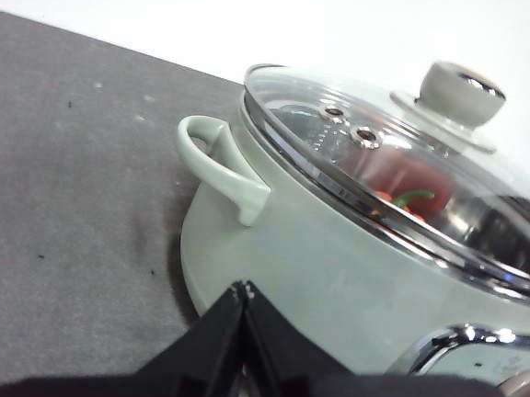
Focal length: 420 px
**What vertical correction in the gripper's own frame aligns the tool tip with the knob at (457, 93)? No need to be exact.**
up 5 centimeters

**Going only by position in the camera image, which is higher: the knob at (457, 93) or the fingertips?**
the knob at (457, 93)

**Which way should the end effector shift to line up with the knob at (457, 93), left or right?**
right

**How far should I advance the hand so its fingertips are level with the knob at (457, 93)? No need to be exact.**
13 centimeters

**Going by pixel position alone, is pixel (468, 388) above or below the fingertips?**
below

